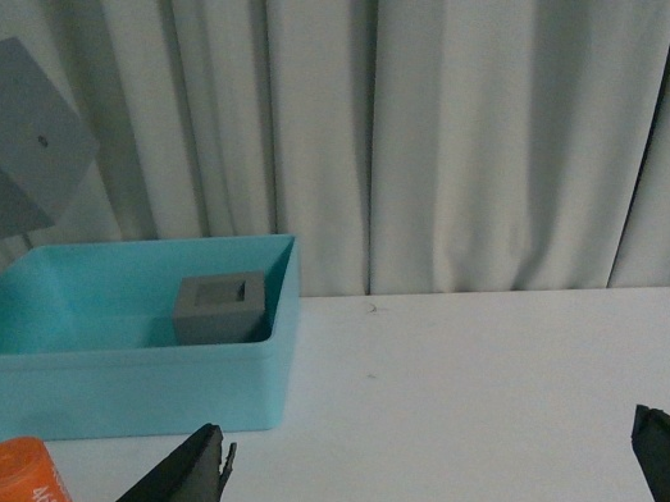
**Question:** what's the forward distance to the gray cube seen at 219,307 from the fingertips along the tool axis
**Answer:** 360 millimeters.

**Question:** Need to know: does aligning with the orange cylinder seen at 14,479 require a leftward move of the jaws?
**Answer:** Yes.

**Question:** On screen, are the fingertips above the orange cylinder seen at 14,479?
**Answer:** Yes.

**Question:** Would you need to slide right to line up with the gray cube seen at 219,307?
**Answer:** No.

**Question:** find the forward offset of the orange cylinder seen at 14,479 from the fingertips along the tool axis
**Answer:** 152 millimeters.

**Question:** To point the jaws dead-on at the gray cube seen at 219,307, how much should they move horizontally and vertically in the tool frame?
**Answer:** 154 millimeters left, 177 millimeters down.

